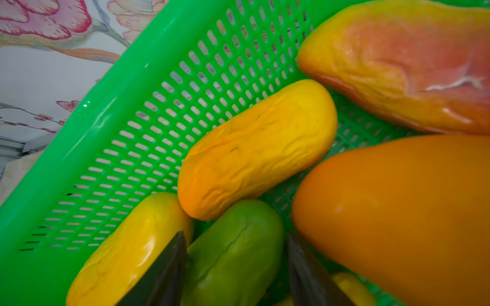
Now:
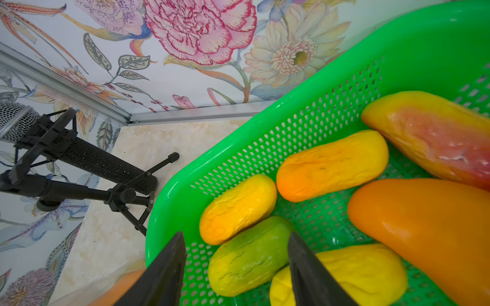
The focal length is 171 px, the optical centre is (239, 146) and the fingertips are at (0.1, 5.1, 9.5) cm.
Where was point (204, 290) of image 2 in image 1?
out of view
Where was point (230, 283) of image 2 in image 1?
out of view
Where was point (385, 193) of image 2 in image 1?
[344, 174]
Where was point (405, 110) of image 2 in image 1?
[358, 24]
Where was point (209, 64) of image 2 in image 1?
[65, 35]
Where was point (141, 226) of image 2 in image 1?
out of view
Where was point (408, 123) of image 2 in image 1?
[365, 42]
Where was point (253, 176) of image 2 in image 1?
[146, 199]
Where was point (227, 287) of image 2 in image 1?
out of view
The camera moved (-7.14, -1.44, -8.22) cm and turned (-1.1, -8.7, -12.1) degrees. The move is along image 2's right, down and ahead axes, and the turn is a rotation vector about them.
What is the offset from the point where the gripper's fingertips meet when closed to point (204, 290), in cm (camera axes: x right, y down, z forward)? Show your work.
Match in image 1: out of view, so can't triangulate
Depth by eye ≈ 18.7 cm
Right of the camera ≈ -3.9 cm
Down from the camera ≈ 14.6 cm
Offset = (right, down, depth) − fingertips = (-3.9, 14.6, 18.7) − (0.1, 5.1, 9.5) = (-4.0, 9.5, 9.2) cm
Is that point where the fingertips would close? no
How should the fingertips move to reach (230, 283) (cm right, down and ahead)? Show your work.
Match in image 1: out of view, so can't triangulate
Depth by eye ≈ 16.3 cm
Right of the camera ≈ -0.8 cm
Down from the camera ≈ 12.2 cm
Offset = (right, down, depth) − fingertips = (-0.8, 12.2, 16.3) − (0.1, 5.1, 9.5) = (-0.9, 7.1, 6.8) cm
Is that point where the fingertips would close? no
